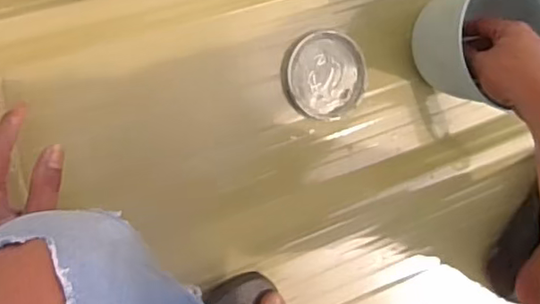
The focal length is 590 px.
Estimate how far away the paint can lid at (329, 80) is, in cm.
61.7
